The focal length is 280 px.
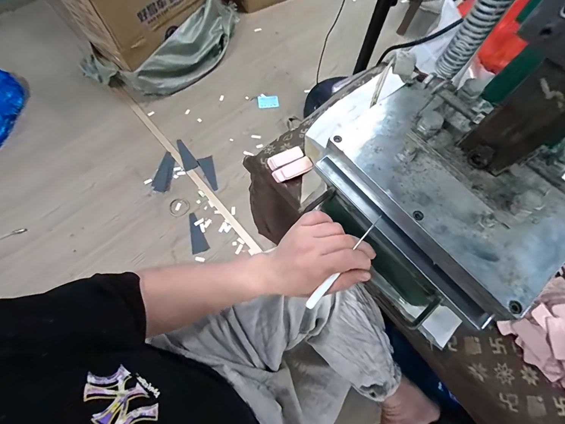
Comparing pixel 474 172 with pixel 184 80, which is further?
pixel 184 80

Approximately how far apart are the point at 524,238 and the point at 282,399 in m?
0.424

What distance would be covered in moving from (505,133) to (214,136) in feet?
4.319

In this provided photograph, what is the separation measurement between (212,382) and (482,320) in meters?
0.451

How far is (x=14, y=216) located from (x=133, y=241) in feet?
1.713

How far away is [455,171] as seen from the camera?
29.4 centimetres

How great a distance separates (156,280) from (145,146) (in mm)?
1131

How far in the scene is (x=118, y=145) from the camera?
4.471 feet

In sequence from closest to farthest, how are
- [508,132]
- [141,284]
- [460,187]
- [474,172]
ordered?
1. [508,132]
2. [474,172]
3. [460,187]
4. [141,284]

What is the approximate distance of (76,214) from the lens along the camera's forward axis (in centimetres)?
122.1

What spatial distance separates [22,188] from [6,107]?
1.393 ft

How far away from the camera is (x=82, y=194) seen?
1290 millimetres

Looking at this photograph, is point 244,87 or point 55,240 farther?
point 244,87

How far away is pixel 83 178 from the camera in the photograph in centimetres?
132.7

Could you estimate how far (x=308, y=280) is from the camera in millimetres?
340

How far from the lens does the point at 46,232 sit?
1.195 metres

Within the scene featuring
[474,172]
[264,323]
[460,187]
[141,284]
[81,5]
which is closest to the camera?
[474,172]

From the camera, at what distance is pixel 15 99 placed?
1346 millimetres

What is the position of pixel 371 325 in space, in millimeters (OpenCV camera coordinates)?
(161, 204, 511)

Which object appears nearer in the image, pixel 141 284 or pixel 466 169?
pixel 466 169

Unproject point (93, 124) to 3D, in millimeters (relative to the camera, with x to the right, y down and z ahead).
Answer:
(-940, -433, 1407)

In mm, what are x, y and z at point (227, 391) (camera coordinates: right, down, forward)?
(-101, 329, 520)

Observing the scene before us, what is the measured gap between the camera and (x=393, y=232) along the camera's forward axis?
1.226 feet
